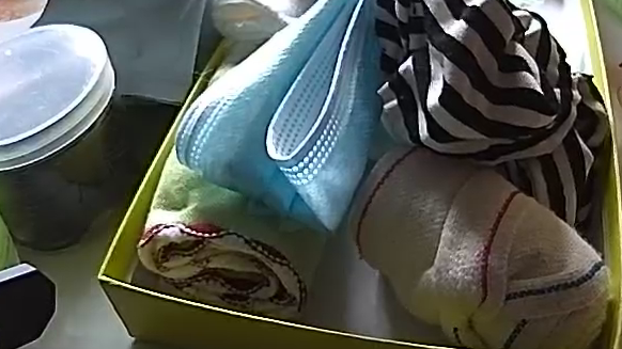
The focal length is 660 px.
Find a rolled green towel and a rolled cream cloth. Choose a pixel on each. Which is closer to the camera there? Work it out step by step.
Rolled green towel: pixel (216, 250), depth ≈ 19.7 cm
Rolled cream cloth: pixel (482, 256), depth ≈ 16.4 cm
Comparison: 16.4 < 19.7
Closer: rolled cream cloth
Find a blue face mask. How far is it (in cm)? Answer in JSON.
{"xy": [291, 115], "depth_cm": 18.9}
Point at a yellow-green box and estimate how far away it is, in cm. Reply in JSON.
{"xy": [344, 340], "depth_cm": 17.1}
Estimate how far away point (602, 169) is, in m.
0.20
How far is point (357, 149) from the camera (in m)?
0.19
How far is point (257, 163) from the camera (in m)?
0.19
